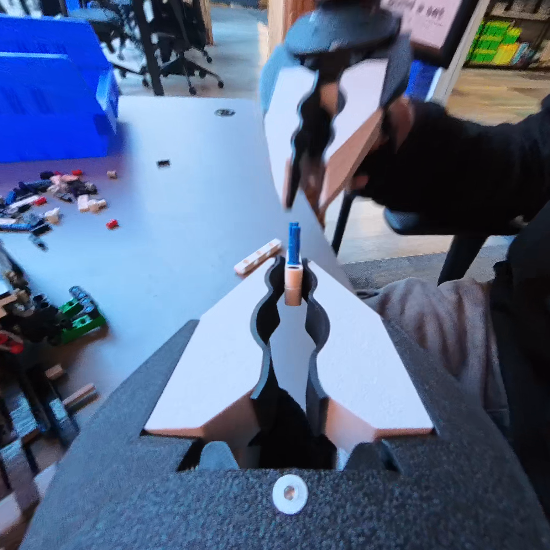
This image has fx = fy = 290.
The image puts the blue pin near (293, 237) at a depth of 12.6 cm.
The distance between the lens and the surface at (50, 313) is 18.4 cm.
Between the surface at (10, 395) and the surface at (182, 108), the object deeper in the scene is the surface at (182, 108).
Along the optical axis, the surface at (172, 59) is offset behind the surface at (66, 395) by 306.4 cm.
